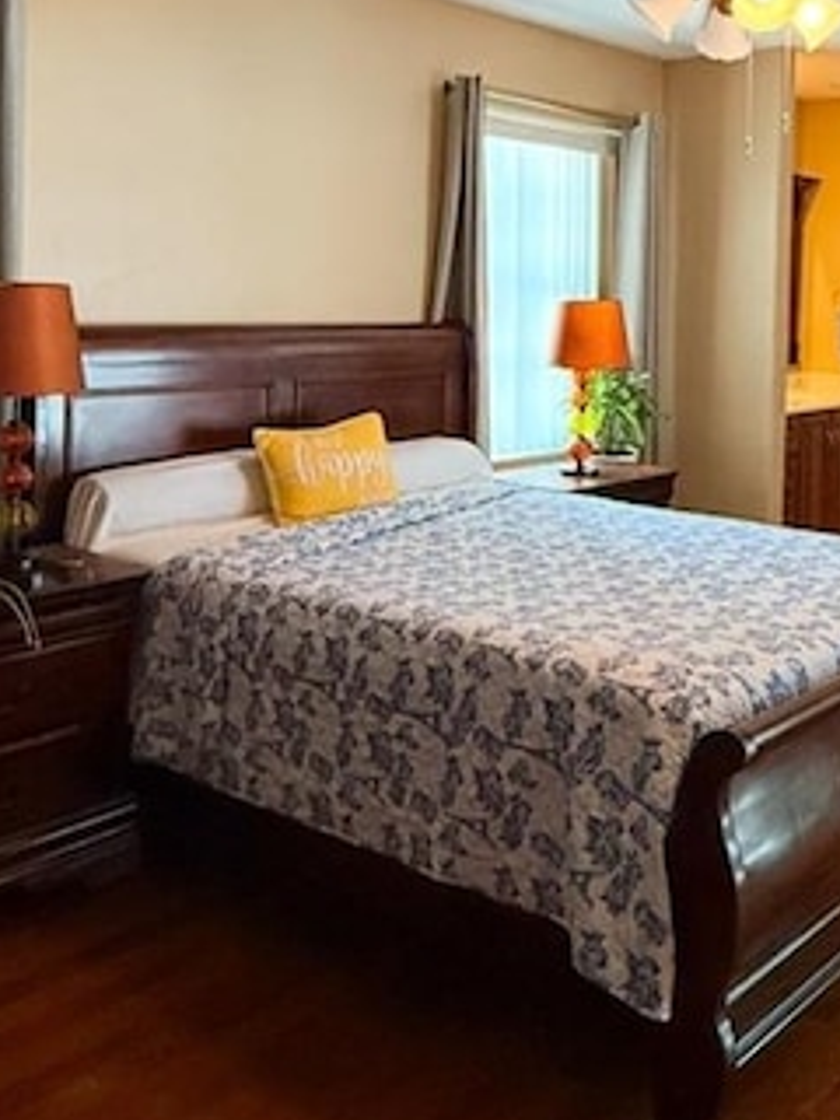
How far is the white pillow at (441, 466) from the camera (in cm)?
417.6
